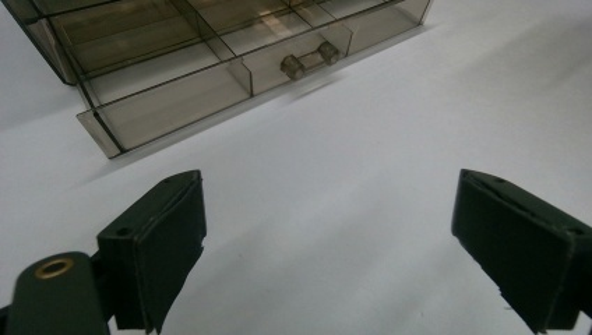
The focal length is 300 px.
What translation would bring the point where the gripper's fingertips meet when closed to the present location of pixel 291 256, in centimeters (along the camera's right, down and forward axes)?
(-1.2, 2.9, 1.1)

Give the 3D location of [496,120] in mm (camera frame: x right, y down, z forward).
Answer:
(116, -27, 175)

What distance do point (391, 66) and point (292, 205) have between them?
123 millimetres

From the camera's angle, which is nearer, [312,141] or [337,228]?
[337,228]

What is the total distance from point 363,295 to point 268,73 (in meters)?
0.12

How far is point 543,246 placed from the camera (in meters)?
0.06

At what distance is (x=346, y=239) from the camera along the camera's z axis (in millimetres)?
130

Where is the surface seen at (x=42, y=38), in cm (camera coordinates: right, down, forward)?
(-12.6, -6.4, 14.9)

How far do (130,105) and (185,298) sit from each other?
0.08 metres

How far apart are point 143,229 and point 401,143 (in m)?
0.14

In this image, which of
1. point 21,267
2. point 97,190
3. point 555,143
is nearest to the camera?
point 21,267

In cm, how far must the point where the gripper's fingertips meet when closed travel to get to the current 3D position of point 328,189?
3.1

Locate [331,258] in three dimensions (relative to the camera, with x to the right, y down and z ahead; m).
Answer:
(0.015, 0.038, 0.125)

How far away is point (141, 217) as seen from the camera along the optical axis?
64 millimetres

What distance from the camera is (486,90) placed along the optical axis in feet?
0.62

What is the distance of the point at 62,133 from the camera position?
0.15m

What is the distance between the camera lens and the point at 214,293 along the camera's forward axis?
0.12 metres

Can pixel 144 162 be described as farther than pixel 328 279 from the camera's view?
Yes

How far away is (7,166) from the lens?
5.58 inches

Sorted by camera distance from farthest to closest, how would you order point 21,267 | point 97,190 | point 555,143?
point 555,143
point 97,190
point 21,267

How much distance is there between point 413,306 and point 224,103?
131 mm

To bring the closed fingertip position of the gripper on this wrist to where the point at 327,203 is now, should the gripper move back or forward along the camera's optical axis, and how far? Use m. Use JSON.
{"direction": "forward", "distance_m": 0.026}

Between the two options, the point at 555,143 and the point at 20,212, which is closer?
the point at 20,212

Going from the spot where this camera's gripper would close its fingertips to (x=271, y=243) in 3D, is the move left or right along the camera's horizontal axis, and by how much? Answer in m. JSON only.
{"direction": "left", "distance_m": 0.020}

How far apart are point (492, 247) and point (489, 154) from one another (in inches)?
4.20

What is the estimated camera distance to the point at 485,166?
15.6 centimetres

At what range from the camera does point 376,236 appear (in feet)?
0.43
